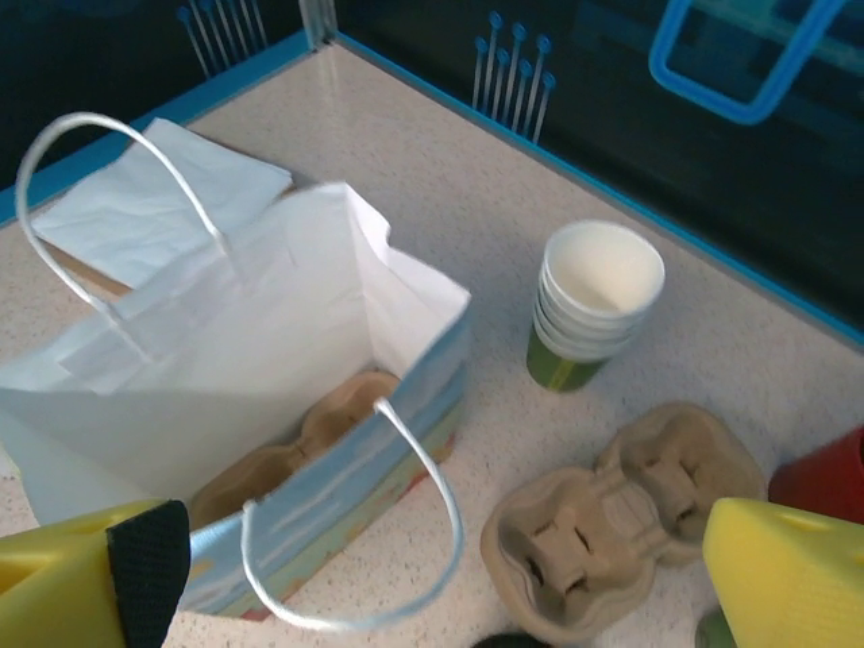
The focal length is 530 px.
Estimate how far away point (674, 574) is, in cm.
44.3
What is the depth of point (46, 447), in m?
0.268
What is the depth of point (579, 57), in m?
0.608
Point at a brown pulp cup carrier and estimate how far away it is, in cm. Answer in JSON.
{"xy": [574, 543], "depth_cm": 40.6}
